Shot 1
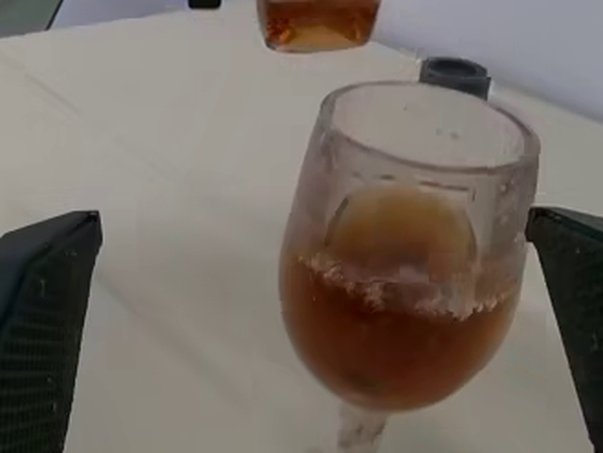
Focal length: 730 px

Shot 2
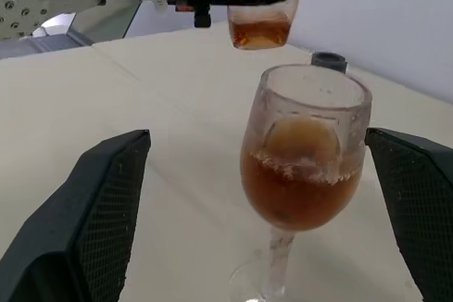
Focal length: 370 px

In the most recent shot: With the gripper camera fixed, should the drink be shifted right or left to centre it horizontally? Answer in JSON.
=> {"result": "left"}
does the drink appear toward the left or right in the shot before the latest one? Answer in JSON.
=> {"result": "right"}
